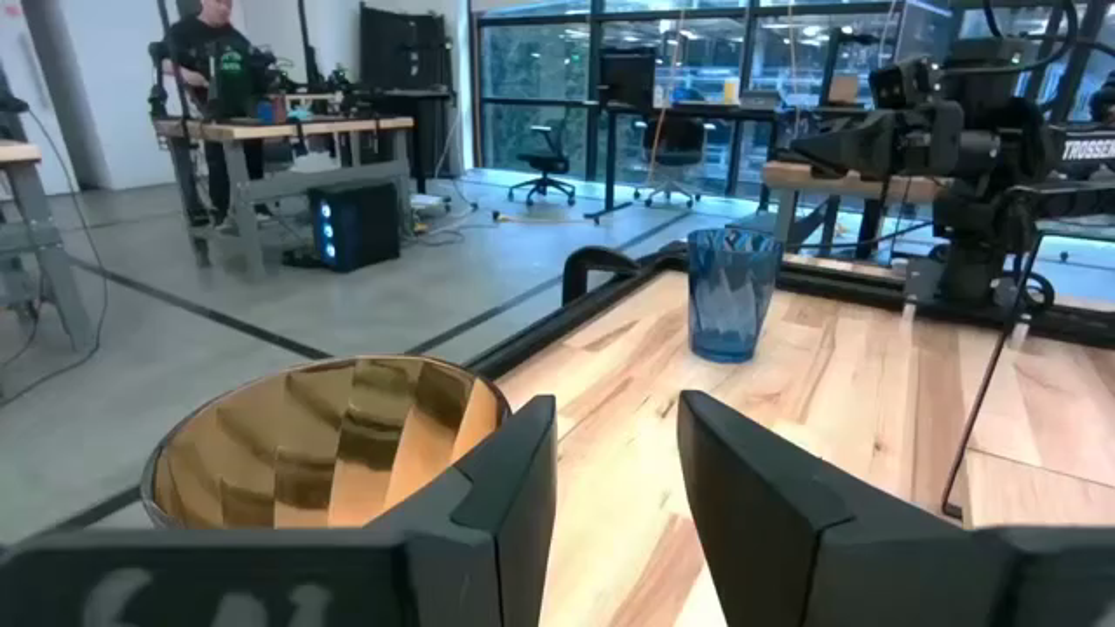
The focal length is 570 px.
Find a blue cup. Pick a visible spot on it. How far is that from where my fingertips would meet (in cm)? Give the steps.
Where the fingertips would meet: at (615, 416), depth ≈ 11.0 cm
Blue cup: at (734, 253), depth ≈ 49.7 cm
Forward = object depth - fingertip depth = 49.7 - 11.0 = 38.7 cm
Right of the fingertips ≈ 14.1 cm
Down from the fingertips ≈ -7.6 cm
Straight-line distance = √(forward² + right² + down²) = √(38.7² + 14.1² + (-7.6)²) = 41.9 cm
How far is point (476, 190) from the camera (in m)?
5.608
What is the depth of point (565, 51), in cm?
520.0
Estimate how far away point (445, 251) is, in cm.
379.8
